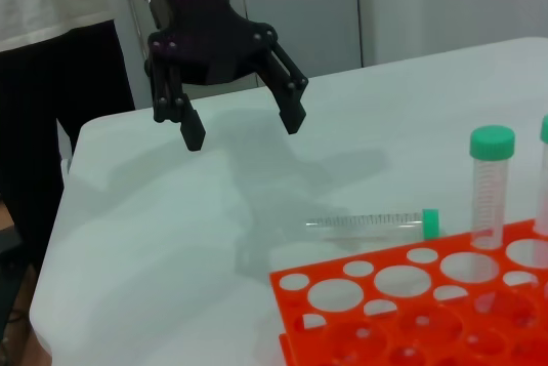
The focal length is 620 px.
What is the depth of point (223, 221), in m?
0.53
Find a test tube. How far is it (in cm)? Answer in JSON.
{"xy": [491, 141], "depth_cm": 30.1}
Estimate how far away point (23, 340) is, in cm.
170.6
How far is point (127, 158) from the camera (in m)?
0.67
